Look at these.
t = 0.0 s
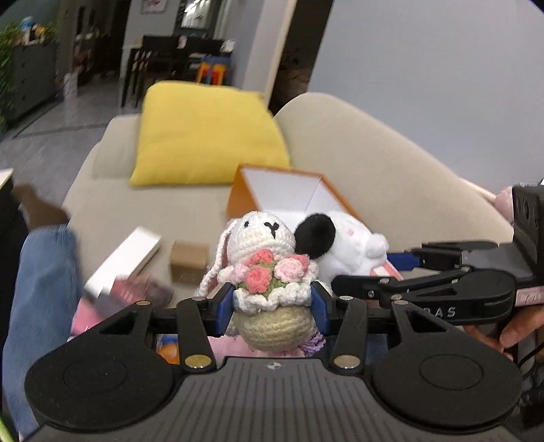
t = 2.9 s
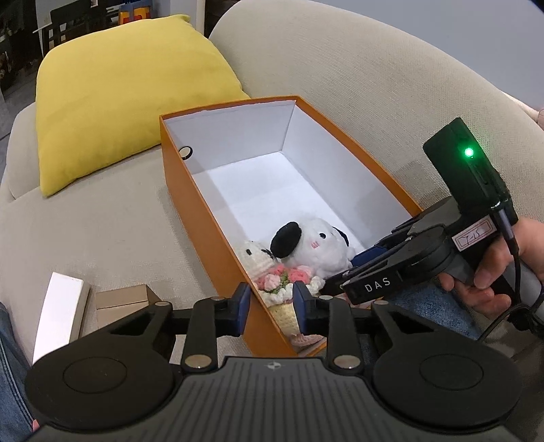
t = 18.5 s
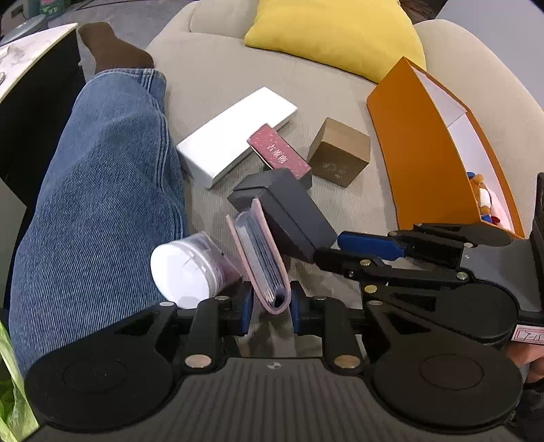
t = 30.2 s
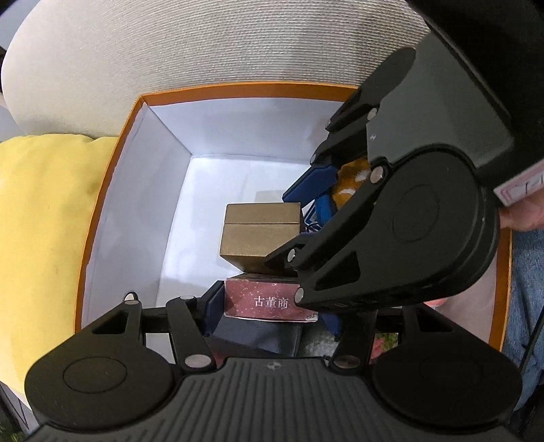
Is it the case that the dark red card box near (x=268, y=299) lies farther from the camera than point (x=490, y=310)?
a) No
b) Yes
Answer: a
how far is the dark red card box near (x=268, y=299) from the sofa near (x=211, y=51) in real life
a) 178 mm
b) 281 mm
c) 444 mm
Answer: a
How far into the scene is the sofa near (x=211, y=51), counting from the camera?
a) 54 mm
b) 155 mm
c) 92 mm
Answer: b
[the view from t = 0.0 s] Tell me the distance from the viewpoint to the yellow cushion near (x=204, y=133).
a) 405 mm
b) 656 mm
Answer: b
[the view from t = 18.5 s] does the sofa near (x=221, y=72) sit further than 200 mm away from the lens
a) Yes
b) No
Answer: a
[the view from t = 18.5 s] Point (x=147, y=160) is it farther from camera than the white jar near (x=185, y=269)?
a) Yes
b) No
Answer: a
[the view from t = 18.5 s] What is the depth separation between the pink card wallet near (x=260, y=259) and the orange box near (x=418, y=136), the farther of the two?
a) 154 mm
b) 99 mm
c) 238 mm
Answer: a
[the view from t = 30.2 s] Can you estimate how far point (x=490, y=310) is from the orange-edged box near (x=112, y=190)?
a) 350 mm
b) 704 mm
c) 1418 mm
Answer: a
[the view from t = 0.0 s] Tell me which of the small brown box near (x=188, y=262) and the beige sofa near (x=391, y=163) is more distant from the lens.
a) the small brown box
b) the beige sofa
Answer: b
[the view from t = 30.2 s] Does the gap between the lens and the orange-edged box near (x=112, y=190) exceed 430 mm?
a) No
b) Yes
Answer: a
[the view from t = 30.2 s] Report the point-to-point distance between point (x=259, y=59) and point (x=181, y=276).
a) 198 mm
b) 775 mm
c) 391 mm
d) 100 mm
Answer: a
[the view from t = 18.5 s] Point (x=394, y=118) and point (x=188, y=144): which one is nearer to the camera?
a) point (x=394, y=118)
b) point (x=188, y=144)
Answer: b
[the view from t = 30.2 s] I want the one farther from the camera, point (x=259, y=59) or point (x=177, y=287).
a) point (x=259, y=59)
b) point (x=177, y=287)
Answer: b
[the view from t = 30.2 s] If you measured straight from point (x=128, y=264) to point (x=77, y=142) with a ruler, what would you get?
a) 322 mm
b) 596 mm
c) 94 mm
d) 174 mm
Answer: d
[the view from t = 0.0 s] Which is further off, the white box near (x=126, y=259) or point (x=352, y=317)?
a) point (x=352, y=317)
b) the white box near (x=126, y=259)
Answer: b
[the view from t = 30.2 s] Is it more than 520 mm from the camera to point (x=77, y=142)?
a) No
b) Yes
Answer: a
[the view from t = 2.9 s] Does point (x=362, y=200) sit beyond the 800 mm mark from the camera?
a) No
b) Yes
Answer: a
